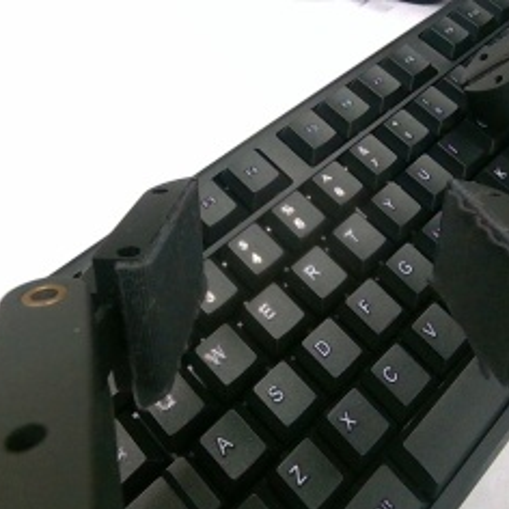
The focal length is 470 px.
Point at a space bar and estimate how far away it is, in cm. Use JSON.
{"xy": [443, 438], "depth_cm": 12.9}
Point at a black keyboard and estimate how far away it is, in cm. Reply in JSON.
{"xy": [335, 415], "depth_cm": 12.8}
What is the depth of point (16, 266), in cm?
15.6
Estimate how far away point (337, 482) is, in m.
0.121
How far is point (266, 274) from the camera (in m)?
0.144
